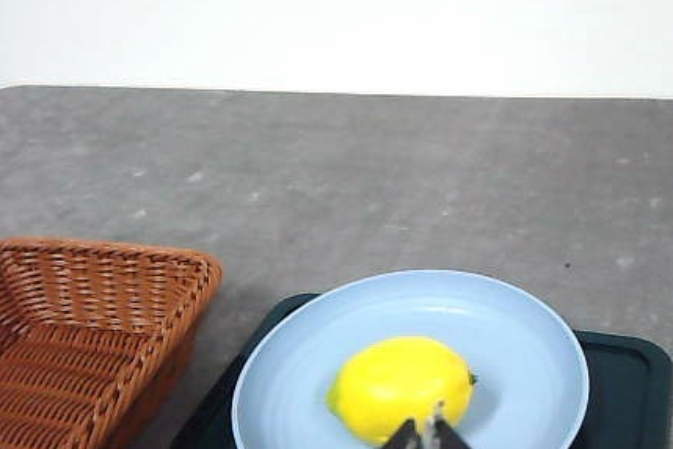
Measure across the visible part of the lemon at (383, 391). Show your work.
Real size ~ 7.6 cm
Edges: (328, 405), (468, 370)
Apparent size = sqrt((468 - 328)**2 + (405 - 370)**2) = 144 px
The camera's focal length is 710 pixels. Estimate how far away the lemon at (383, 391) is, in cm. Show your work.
Distance = focal length * real size / apparent size = 710 * 7.6 / 144 = 37.5 cm
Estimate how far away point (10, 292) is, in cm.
49.2
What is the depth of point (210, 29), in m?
0.813
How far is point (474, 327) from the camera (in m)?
0.447
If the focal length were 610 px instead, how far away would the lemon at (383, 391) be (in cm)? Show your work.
Distance = focal length * real size / apparent size = 610 * 7.6 / 144 = 32.2 cm
